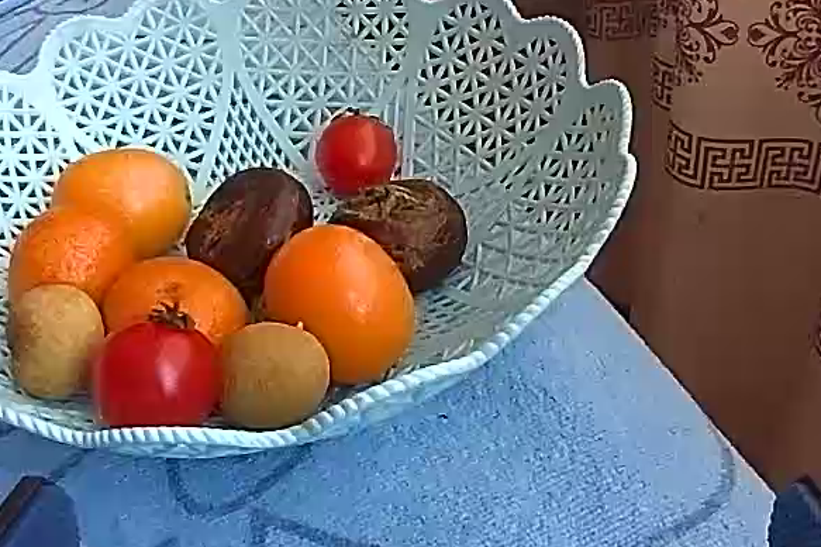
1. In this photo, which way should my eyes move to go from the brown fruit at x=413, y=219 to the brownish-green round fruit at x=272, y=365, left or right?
left
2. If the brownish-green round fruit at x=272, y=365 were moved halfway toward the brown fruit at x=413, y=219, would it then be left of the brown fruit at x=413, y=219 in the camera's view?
yes
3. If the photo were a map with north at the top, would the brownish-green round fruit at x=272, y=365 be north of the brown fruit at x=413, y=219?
no
